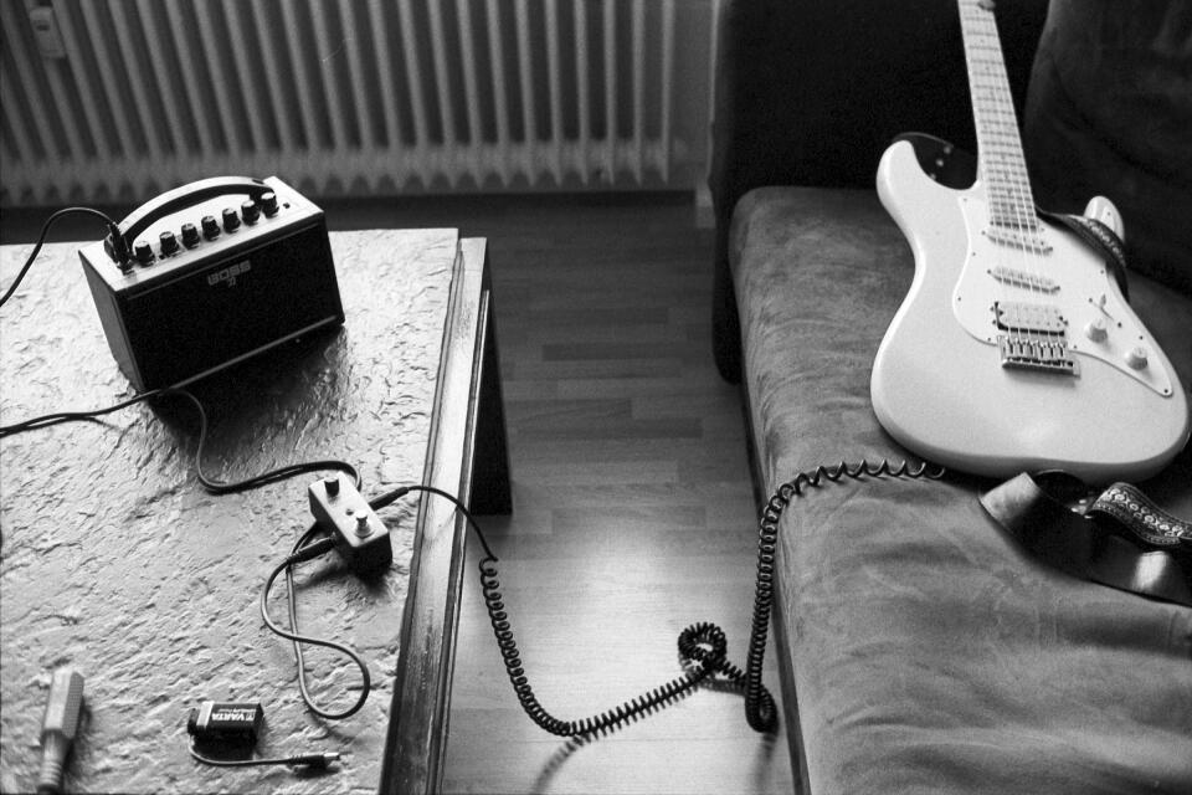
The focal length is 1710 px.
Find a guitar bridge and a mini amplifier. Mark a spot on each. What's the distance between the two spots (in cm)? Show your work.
Guitar bridge: pixel (1037, 353), depth: about 166.4 cm
Mini amplifier: pixel (212, 278), depth: about 152.4 cm
Offset in the image plane: about 77.3 cm
Depth offset = 166.4 - 152.4 = 14.0 cm
Straight-line distance = sqrt(offset in the image plane^2 + depth offset^2) = sqrt(77.3^2 + 14.0^2) = 78.6 cm
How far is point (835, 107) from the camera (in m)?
2.048
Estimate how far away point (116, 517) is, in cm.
143.7
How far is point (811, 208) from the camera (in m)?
2.031
